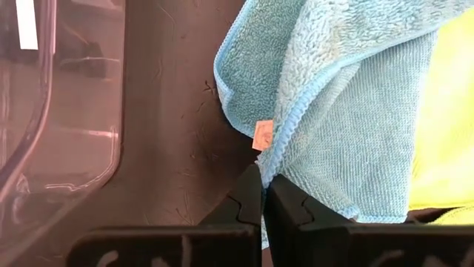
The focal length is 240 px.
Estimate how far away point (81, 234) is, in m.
0.15
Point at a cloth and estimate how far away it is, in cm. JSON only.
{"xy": [441, 185], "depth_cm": 17.2}
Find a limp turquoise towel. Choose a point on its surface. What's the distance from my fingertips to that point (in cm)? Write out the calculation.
Where the fingertips would meet: pixel (261, 178), depth ≈ 11.0 cm
Limp turquoise towel: pixel (321, 64), depth ≈ 11.2 cm
Forward = object depth - fingertip depth = 11.2 - 11.0 = 0.2 cm
Right of the fingertips ≈ 2.9 cm
Down from the fingertips ≈ -5.3 cm
Straight-line distance = sqrt(forward^2 + right^2 + down^2) = sqrt(0.2^2 + 2.9^2 + (-5.3)^2) = 6.0 cm
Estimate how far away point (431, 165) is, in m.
0.17
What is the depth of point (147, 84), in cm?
15.1
